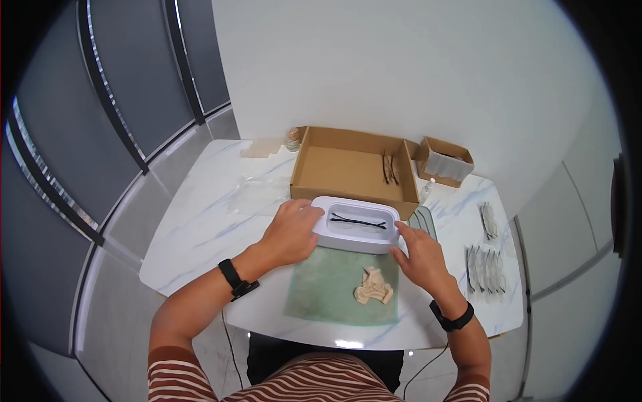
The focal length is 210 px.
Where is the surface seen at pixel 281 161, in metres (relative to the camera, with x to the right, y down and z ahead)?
(-0.103, -0.145, 0.664)

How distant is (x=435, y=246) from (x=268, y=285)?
35.7 cm

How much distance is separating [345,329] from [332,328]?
0.095 ft

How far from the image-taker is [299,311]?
0.40m

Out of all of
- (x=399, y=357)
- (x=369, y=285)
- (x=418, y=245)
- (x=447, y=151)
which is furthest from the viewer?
(x=447, y=151)

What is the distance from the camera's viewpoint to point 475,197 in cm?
57.6

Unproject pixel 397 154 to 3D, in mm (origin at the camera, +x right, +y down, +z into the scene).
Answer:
(285, -171, 638)

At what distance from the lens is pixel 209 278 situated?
30.1 cm

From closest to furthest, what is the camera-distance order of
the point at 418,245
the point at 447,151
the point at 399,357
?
1. the point at 418,245
2. the point at 399,357
3. the point at 447,151

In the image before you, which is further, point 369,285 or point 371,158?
point 371,158

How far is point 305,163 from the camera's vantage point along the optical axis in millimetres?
638

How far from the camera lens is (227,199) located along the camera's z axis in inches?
22.02

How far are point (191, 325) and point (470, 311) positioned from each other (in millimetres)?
472

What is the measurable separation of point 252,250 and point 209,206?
0.29 meters

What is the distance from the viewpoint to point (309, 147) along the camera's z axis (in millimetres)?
688

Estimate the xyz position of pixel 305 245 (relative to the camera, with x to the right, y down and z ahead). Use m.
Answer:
(-0.014, 0.074, 0.371)

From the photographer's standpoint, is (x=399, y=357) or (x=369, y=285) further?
(x=399, y=357)

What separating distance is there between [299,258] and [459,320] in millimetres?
321

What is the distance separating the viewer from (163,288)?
410 millimetres

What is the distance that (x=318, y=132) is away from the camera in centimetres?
63.7

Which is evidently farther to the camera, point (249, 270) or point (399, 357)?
point (399, 357)

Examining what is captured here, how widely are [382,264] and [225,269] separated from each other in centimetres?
34.5

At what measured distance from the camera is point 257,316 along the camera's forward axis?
0.39 m
